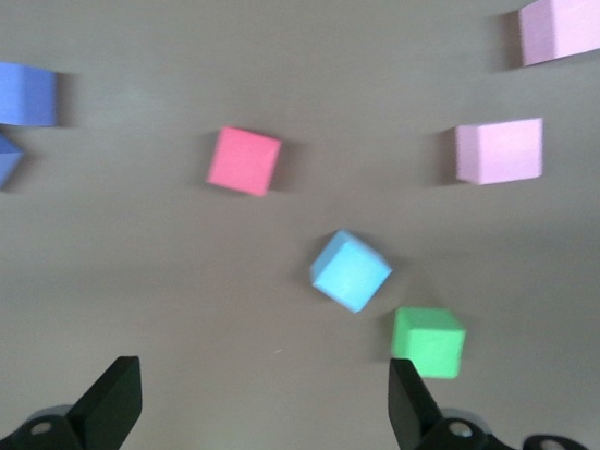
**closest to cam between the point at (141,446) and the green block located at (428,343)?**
green block located at (428,343)

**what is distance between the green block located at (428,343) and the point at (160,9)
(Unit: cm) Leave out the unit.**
47

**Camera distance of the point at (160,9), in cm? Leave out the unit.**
45

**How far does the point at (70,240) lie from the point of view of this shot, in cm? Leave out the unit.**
51

